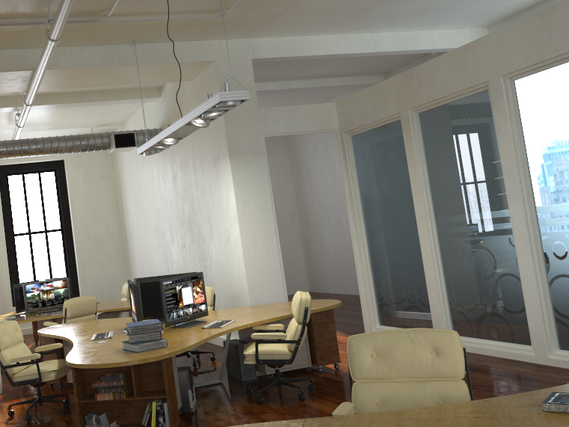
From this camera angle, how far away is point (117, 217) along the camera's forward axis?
15.4m

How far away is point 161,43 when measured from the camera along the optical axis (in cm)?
900

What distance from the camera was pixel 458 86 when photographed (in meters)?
8.00

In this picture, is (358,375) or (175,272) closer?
(358,375)

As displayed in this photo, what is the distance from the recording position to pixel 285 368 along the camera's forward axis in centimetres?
776

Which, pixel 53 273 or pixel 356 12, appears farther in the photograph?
pixel 53 273

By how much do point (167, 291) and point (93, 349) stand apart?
3.77 ft

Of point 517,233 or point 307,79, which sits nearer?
point 517,233

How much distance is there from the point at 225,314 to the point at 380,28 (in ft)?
16.6

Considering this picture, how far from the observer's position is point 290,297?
16688 mm

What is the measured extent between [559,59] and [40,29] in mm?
5484

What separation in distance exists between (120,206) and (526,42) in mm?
10343

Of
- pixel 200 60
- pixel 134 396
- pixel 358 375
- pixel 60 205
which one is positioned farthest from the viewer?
pixel 60 205

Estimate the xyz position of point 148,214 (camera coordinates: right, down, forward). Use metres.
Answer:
(-2.72, 0.04, 13.25)

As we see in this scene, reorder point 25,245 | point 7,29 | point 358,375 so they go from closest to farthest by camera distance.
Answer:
point 358,375
point 7,29
point 25,245

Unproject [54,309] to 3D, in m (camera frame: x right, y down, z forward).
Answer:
(-3.89, 1.67, 10.88)

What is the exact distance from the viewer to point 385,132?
30.7 feet

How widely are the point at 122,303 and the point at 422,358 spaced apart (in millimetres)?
8024

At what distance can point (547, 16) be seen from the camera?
22.7 feet

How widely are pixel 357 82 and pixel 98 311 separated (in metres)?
6.84

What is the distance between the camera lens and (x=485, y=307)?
26.8 ft

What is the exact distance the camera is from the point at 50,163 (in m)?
15.0

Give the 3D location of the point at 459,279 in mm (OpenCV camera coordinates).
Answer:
(1980, 765, 8489)
